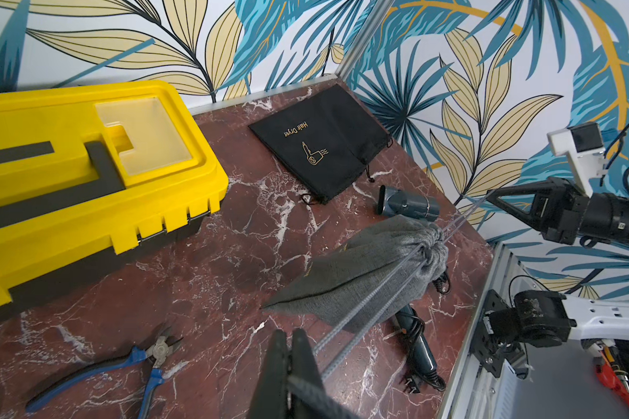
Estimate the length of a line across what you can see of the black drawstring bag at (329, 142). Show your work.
True size ≈ 24.6 cm
Edge pixels: (294, 104), (360, 175)
Size in the image = √((360 - 294)² + (175 - 104)²) = 97 px
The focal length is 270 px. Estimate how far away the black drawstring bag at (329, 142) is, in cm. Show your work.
Distance from the camera = focal length · true size / size in the image = 270 · 24.6 / 97 = 68.5 cm
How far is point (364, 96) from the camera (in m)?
0.966
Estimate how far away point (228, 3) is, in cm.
47.9
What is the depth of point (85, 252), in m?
0.251
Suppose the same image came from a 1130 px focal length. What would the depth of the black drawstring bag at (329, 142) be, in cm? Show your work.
Distance from the camera = focal length · true size / size in the image = 1130 · 24.6 / 97 = 286.6 cm
